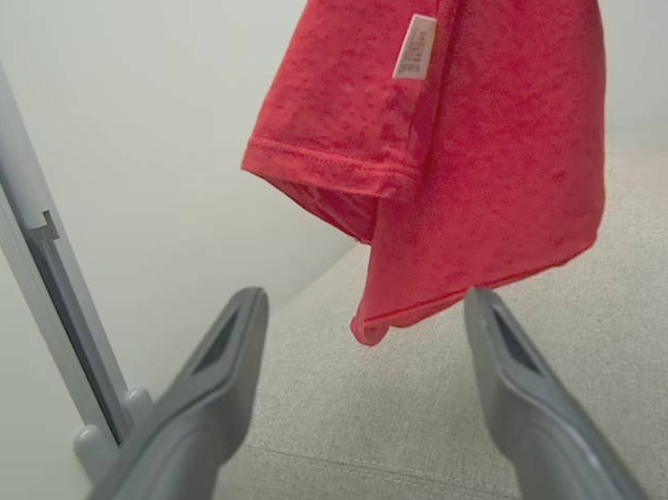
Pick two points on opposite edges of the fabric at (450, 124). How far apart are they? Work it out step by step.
True size ≈ 16.4 cm
Edge pixels: (256, 124), (603, 124)
Size in the image = 603 - 256 = 347 px
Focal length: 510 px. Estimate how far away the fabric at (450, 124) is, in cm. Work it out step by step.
Depth = focal length · true size / size in the image = 510 · 16.4 / 347 = 24.1 cm
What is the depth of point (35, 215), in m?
0.593
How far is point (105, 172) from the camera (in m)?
0.670
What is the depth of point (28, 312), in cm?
58.4
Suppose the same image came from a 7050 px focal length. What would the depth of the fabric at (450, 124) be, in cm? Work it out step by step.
Depth = focal length · true size / size in the image = 7050 · 16.4 / 347 = 333.2 cm
